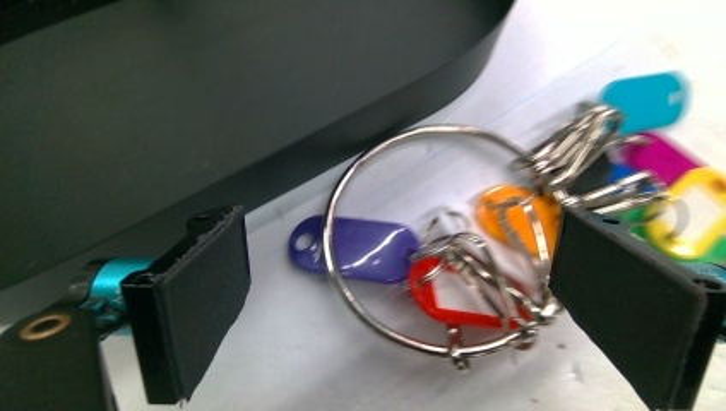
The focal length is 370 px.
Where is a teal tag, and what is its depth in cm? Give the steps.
Location: (646, 96)
Endpoints: (640, 76), (650, 129)
Size in the image = √((650 - 640)² + (129 - 76)²) = 54 px
Physical size ≈ 2.1 cm
Depth = focal length · physical size / size in the image = 370 · 2.1 / 54 = 14.4 cm
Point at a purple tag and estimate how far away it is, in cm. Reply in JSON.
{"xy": [357, 249], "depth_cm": 12.8}
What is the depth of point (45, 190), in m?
0.145
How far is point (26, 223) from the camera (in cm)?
14.0
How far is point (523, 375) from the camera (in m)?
0.122
